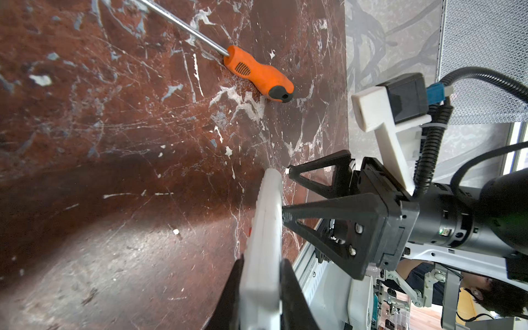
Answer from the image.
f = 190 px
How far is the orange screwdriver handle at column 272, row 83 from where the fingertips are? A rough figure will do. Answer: 174 millimetres
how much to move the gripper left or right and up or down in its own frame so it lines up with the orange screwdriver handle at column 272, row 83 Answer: right by 13 millimetres; up by 71 millimetres
